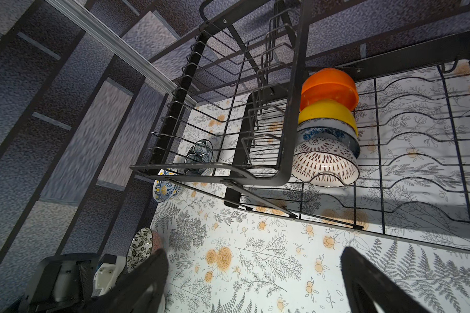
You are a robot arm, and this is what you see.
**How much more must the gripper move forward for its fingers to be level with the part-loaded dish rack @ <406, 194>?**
About 16.2 centimeters

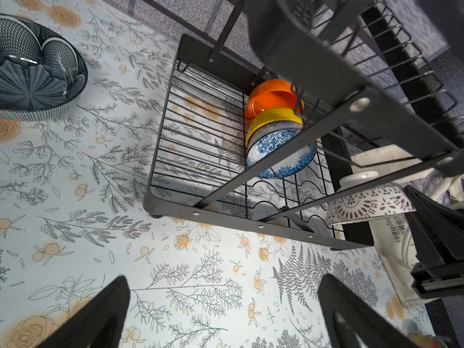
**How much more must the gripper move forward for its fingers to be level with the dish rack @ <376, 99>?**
About 3.2 centimeters

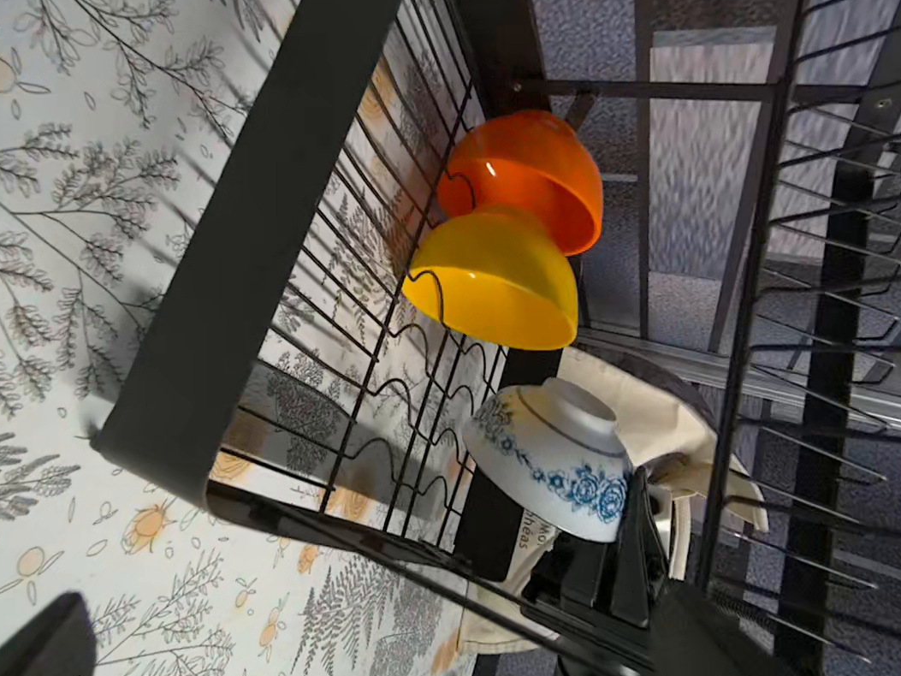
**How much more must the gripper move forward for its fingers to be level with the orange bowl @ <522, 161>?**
About 26.6 centimeters

